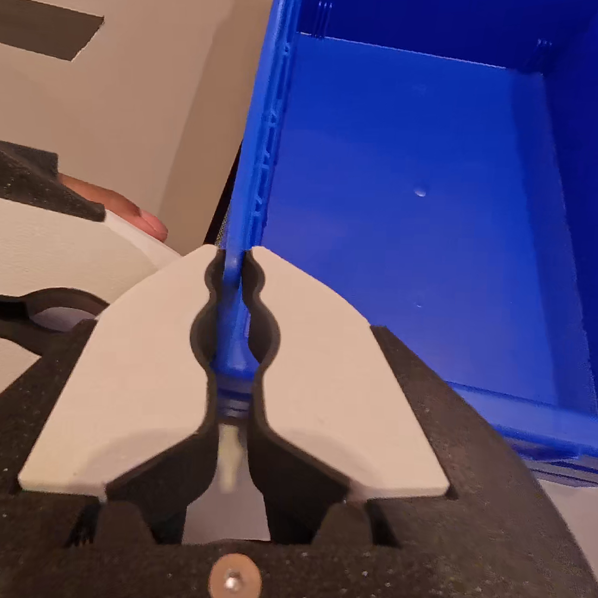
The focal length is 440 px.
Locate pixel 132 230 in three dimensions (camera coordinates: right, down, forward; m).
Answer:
(-0.050, -0.021, 0.123)

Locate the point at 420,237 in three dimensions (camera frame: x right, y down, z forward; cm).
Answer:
(6.6, -3.6, 26.3)

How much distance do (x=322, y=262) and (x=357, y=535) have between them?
0.621ft

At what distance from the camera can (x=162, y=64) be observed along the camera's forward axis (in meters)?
0.27

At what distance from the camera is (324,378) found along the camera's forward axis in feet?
0.28

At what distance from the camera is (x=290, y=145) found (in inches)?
10.62

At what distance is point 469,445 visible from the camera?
76mm

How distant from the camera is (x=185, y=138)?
0.829 ft

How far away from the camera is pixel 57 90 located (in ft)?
0.82

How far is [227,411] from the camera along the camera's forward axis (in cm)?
17.9

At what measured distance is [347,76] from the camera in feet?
1.00

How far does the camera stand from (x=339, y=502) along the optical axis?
6.7 centimetres

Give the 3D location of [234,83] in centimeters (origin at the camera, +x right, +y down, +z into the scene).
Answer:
(-4.4, -14.2, 27.7)
